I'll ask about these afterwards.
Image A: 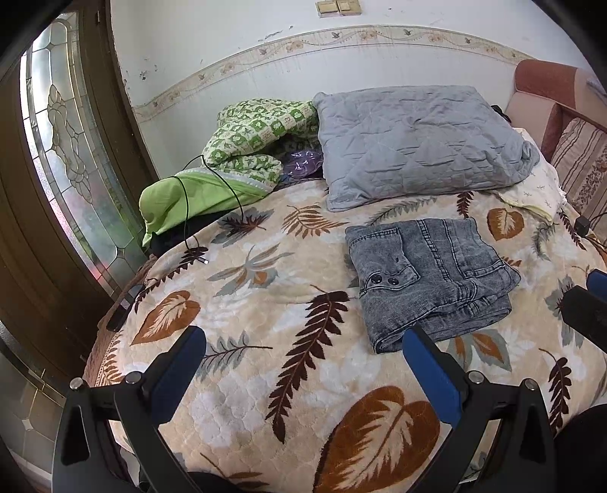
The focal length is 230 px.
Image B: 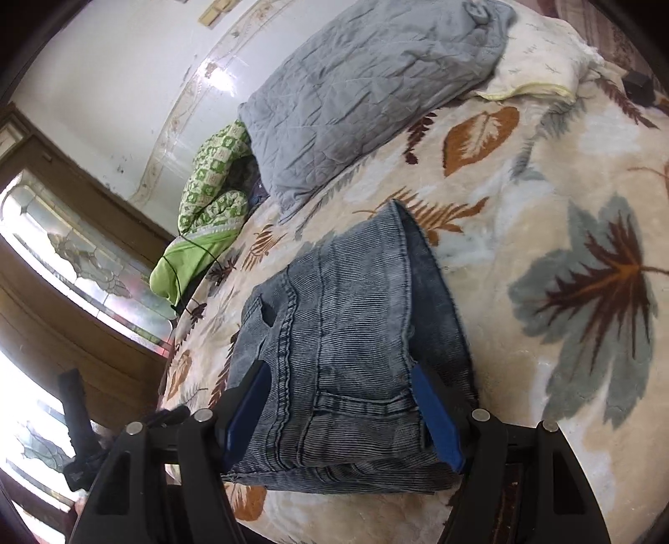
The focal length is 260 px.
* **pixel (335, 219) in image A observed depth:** 52.9 centimetres
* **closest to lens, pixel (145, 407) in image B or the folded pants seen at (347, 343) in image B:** the folded pants seen at (347, 343) in image B
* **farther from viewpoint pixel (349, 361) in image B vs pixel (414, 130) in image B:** pixel (414, 130) in image B
